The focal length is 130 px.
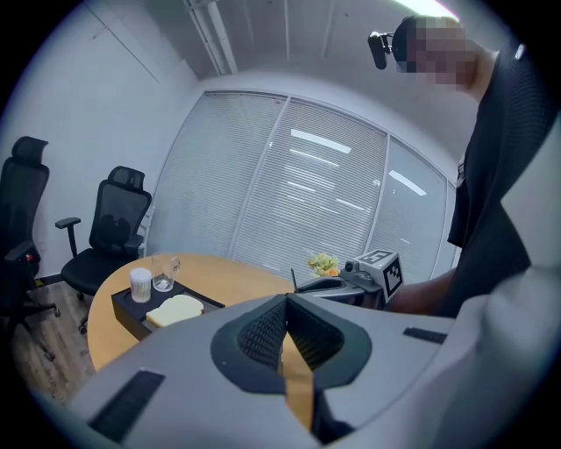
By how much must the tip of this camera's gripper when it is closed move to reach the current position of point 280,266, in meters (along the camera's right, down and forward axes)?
(-0.017, 0.283, 0.950)

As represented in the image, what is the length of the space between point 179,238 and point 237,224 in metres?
0.639

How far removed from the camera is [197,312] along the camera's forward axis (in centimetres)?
27.5

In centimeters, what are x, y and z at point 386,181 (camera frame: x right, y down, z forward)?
(97.4, -41.5, 101.7)

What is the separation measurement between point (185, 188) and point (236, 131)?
728 millimetres

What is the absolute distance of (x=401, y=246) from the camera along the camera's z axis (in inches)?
39.81

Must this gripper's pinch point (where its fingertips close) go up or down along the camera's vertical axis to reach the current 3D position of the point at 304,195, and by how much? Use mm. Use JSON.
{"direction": "up", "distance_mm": 292}

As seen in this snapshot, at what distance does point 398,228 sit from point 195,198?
6.318ft

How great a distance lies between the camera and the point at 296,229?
1.054 m

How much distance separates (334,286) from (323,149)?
1.162 metres

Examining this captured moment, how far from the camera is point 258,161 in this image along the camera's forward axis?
1062 mm

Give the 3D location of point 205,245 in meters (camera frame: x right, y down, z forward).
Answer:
(-0.686, 0.186, 1.084)

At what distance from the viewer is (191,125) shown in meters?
1.082

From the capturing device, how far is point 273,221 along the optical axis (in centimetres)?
106.0

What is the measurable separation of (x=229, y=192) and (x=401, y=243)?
167.1 centimetres

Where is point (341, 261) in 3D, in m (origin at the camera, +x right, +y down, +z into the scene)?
(0.501, 0.308, 1.042)

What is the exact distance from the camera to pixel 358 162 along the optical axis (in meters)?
1.029

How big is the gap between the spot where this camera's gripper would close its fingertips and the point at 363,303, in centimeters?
15.9

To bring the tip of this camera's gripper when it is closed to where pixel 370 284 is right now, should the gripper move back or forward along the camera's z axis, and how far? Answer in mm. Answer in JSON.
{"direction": "forward", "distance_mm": 71}

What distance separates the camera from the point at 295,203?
41.45 inches

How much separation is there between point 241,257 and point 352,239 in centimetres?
95.1

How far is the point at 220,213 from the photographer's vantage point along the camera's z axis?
1.077 m
